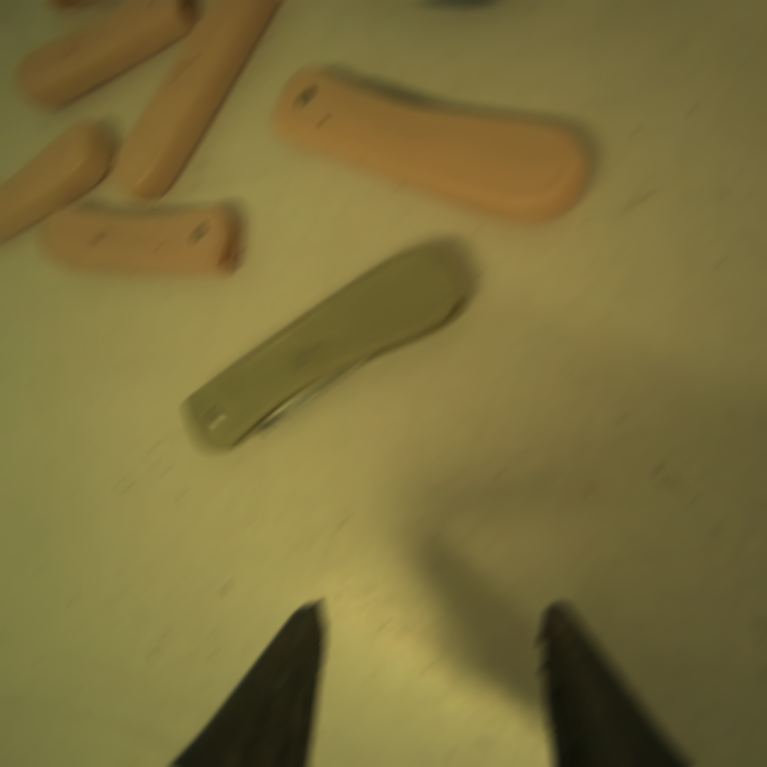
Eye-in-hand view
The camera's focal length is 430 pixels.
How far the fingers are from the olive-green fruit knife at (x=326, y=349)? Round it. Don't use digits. eight centimetres
